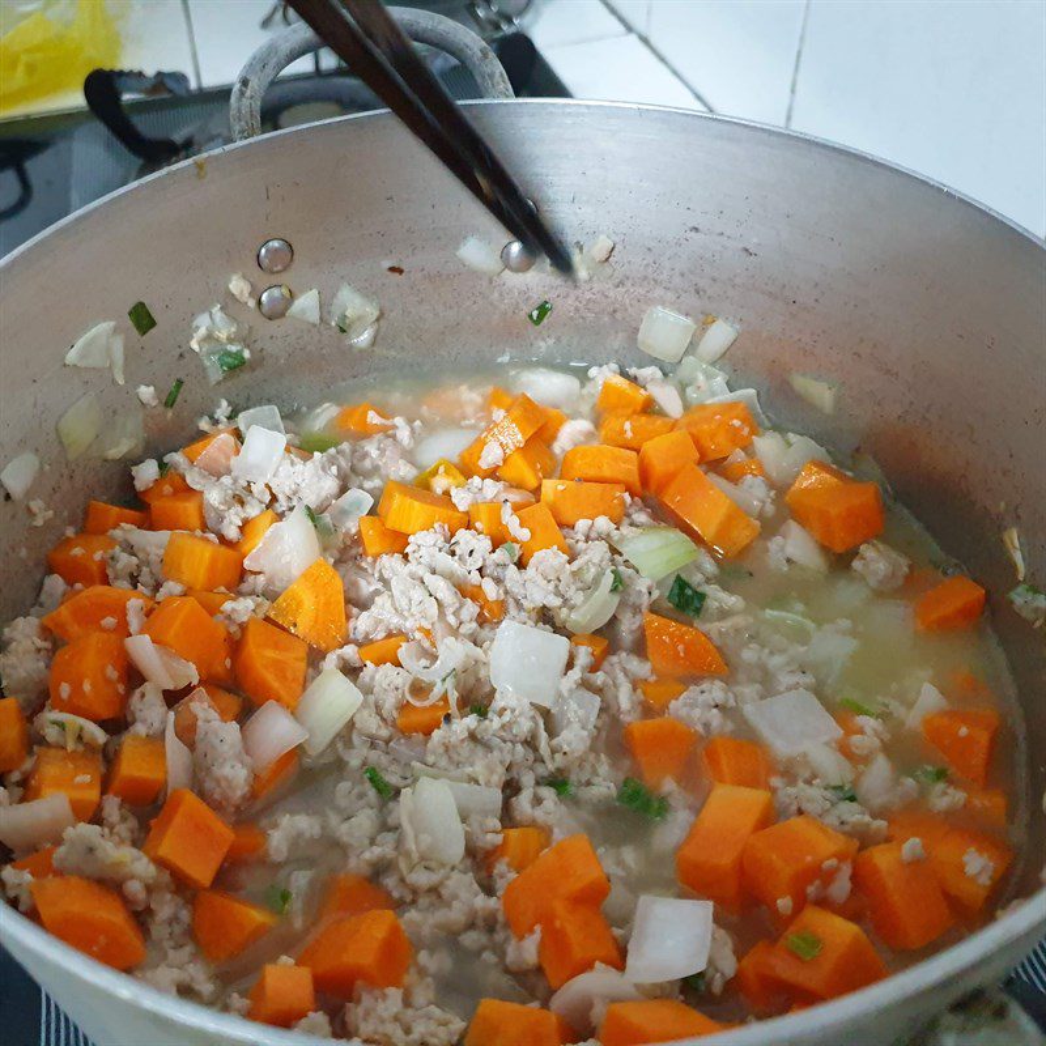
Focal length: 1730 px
- Where along the depth axis is pixel (x=676, y=493), counting from the camera (centimetres)?
= 42.6
- Is the chopped white onion @ (x=791, y=722) at less than 20 cm from the camera? (Y/N)
= N.
- Check which of the diced carrot @ (x=722, y=842) and pixel (x=662, y=192) is farther from the camera.
= pixel (x=662, y=192)
- For the log: distance between the diced carrot @ (x=722, y=842) and the chopped white onion @ (x=791, y=722) (centimetres)?
= 4.0
- the depth at pixel (x=215, y=664) (centimetres)?
= 38.5
- I'd like the distance from the camera to pixel (x=714, y=136). In centimetres, please.
= 41.9
- Not the pixel distance, the real one: how far is pixel (x=714, y=136) from pixel (x=662, y=192) (centimetres)?
= 2.3
- What's the length of the vector from pixel (x=676, y=493) to pixel (x=215, y=664) (centimetres)?
= 12.0
